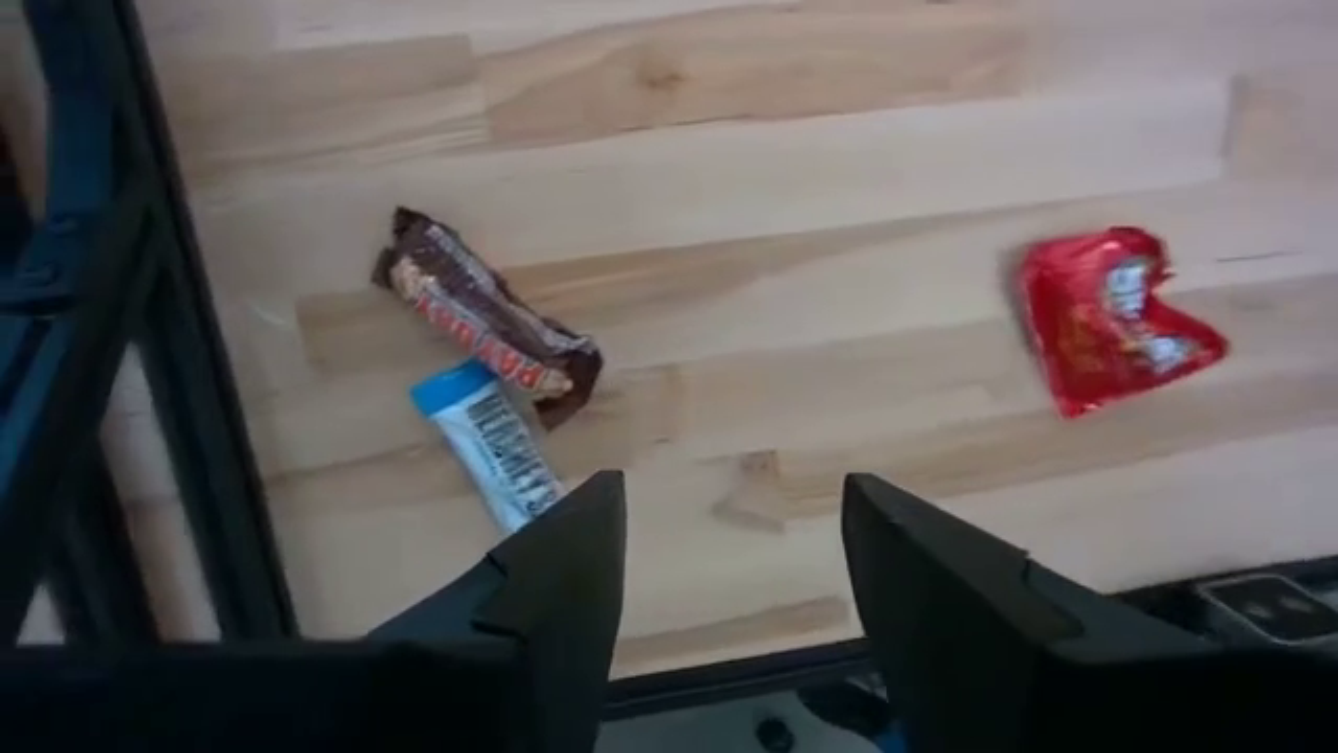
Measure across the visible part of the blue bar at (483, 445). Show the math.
True size ≈ 3.1 cm
Endpoints: (460, 462), (524, 418)
Size in the image = √((524 - 460)² + (462 - 418)²) = 78 px
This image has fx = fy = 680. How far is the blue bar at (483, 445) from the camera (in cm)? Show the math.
Depth = focal length × true size / size in the image = 680 × 3.1 / 78 = 27.0 cm
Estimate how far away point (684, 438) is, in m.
0.29
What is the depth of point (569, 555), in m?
0.08
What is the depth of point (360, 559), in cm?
29.0
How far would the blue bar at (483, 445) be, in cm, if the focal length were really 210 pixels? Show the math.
Depth = focal length × true size / size in the image = 210 × 3.1 / 78 = 8.3 cm
